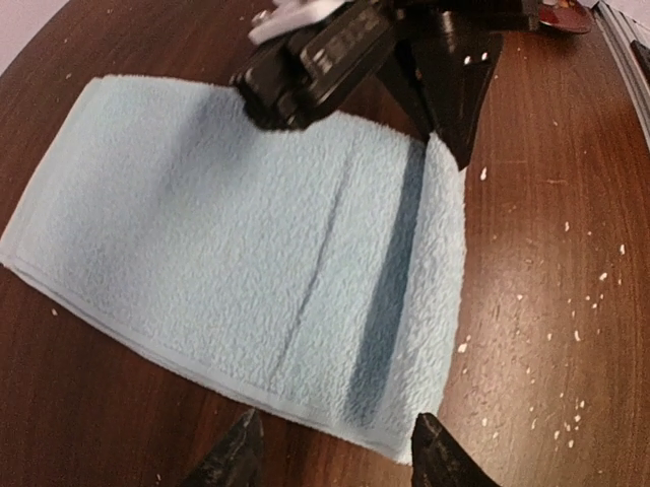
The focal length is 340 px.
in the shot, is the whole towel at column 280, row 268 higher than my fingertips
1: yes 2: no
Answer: 1
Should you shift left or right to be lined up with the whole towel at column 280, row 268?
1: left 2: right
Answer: 1
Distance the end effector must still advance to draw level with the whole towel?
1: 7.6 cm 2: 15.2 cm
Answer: 1
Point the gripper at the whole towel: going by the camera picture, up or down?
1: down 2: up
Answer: 2
